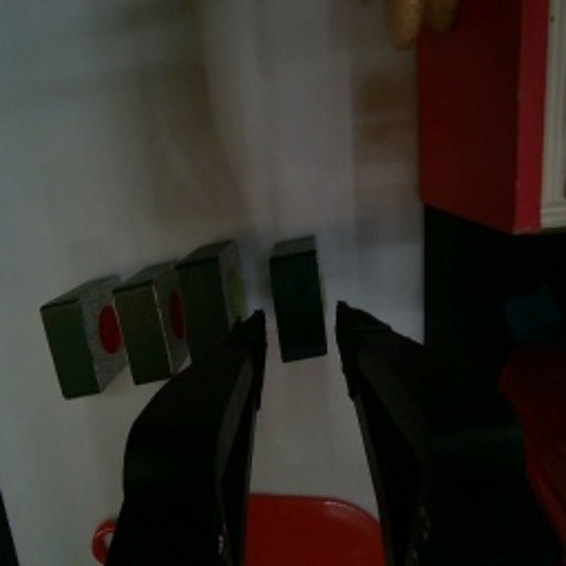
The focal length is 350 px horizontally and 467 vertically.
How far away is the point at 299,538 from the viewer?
21.6cm

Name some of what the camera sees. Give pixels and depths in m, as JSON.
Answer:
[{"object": "sushi", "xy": [144, 330], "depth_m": 0.159}]

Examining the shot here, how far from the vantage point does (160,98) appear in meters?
0.17

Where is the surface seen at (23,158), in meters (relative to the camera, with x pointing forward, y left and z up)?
(0.182, 0.139, 0.050)

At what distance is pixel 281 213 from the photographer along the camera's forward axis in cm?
17.9

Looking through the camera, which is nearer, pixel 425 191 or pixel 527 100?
pixel 527 100

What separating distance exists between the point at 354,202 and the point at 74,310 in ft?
0.46

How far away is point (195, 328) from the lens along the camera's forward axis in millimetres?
155

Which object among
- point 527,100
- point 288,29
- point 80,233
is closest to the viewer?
point 527,100

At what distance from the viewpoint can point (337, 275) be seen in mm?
184

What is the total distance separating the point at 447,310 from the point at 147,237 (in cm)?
16.4

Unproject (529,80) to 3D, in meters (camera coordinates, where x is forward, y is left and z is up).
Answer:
(0.088, -0.063, 0.039)

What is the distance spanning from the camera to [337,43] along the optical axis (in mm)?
162

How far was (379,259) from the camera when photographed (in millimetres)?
181

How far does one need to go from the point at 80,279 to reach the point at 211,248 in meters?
0.08

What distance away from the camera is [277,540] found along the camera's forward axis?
219mm

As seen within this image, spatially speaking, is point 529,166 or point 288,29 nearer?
point 529,166
